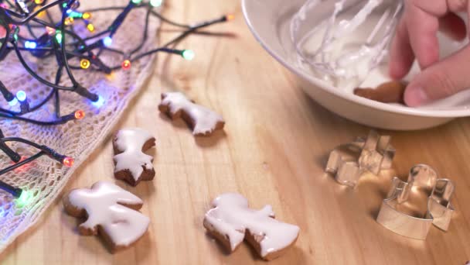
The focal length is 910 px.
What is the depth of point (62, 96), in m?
0.62
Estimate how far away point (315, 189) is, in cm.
57.9
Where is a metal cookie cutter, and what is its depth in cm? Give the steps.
Position in the image: (434, 204)
Opposite edges: (385, 227), (451, 181)
Span in pixels = sqrt((451 - 385)^2 + (227 - 181)^2) = 80 px
Real span: about 4.9 cm
Distance = focal length * real span / span in pixels = 910 * 4.9 / 80 = 55.7 cm
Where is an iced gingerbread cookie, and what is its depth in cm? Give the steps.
Position in the image: (249, 226)
Opposite edges: (207, 211), (293, 243)
Span in pixels = sqrt((293 - 207)^2 + (243 - 211)^2) = 92 px
Real span: about 5.3 cm
Distance = focal length * real span / span in pixels = 910 * 5.3 / 92 = 52.4 cm
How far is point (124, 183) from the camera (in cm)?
56.4
